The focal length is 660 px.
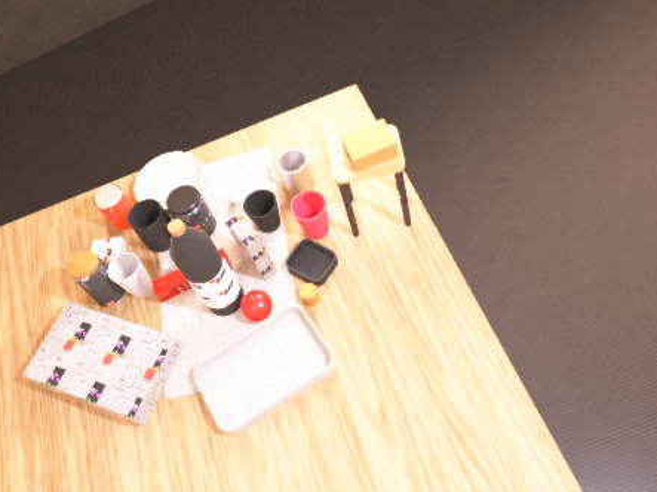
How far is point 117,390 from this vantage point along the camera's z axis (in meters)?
1.385

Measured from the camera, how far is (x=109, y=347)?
1.443 m

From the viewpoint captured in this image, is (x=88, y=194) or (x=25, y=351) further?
(x=88, y=194)

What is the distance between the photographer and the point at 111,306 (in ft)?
5.142

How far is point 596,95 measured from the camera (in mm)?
2560

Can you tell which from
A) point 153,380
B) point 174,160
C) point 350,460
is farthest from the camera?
point 174,160

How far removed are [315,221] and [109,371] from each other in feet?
1.798

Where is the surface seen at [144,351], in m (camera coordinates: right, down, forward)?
(-0.395, 0.227, 1.420)

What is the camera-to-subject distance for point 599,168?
2390 millimetres

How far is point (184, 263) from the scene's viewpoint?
1296 millimetres

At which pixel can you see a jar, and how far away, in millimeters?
(190, 208), 1509 millimeters

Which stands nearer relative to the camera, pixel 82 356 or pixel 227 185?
pixel 82 356

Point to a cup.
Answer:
(125, 268)

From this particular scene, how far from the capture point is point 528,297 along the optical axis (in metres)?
2.189

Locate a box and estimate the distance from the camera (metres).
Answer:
(370,145), 1.334 metres

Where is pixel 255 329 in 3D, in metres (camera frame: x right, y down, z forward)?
(-0.157, 0.180, 1.432)

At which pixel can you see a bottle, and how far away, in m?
(205, 268), 1.326 m

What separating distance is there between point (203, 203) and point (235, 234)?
168 millimetres

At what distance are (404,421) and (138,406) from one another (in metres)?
0.536

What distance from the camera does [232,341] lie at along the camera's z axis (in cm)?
142.2

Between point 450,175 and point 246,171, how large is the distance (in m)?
1.037
